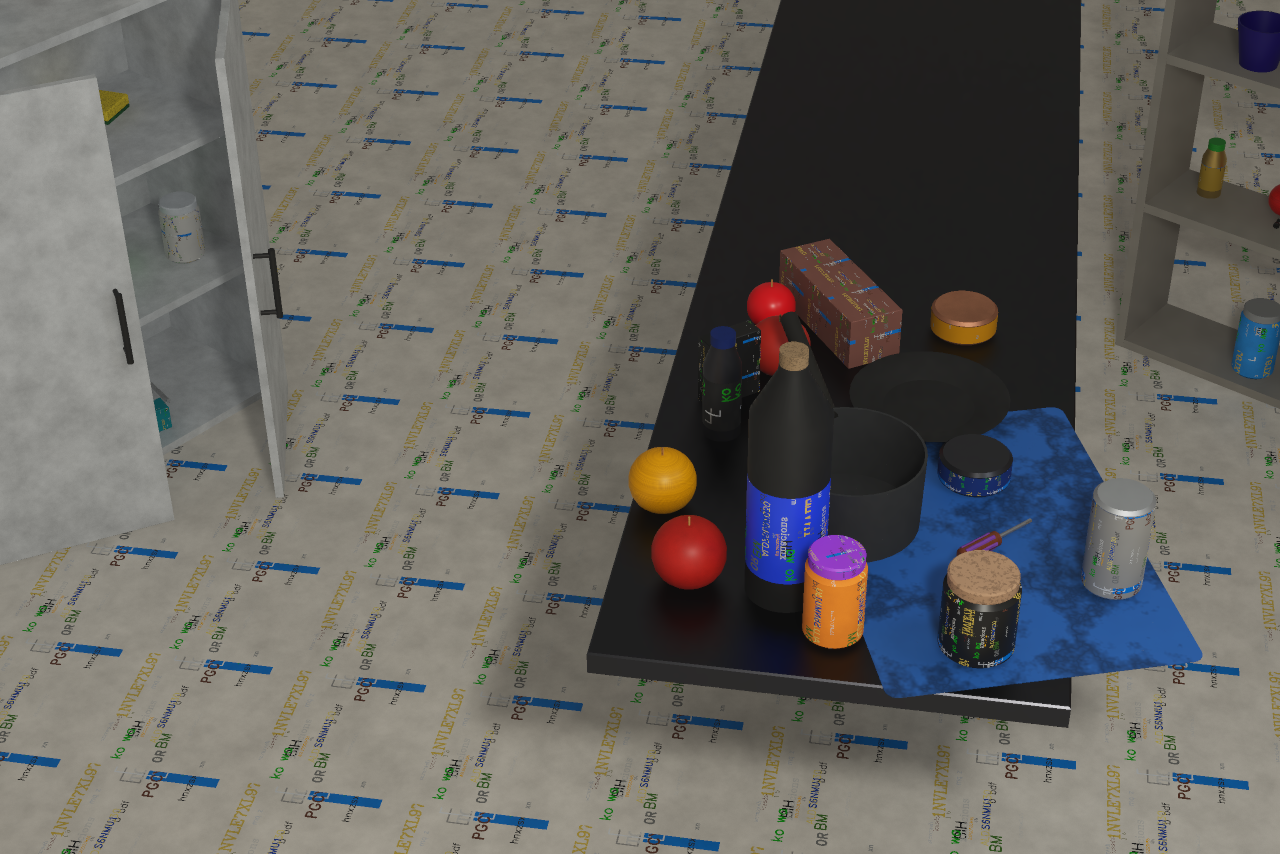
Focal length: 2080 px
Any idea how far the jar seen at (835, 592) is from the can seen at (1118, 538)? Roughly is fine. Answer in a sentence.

From the jar seen at (835, 592) to the can seen at (1118, 538) it is 32 centimetres.

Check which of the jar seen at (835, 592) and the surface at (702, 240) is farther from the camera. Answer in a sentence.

Of the two, the jar seen at (835, 592) and the surface at (702, 240), the farther is the surface at (702, 240).

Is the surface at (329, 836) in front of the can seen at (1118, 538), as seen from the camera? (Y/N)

N

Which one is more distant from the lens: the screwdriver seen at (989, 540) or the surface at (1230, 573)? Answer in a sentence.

Depth comparison of the screwdriver seen at (989, 540) and the surface at (1230, 573): the farther is the surface at (1230, 573).

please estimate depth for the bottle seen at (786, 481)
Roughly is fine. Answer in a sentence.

The distance from the camera to the bottle seen at (786, 481) comes out to 214 centimetres.

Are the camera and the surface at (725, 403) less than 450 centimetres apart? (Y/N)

Y

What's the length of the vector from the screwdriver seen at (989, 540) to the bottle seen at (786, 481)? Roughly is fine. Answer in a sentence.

The screwdriver seen at (989, 540) and the bottle seen at (786, 481) sit about 30 centimetres from each other.

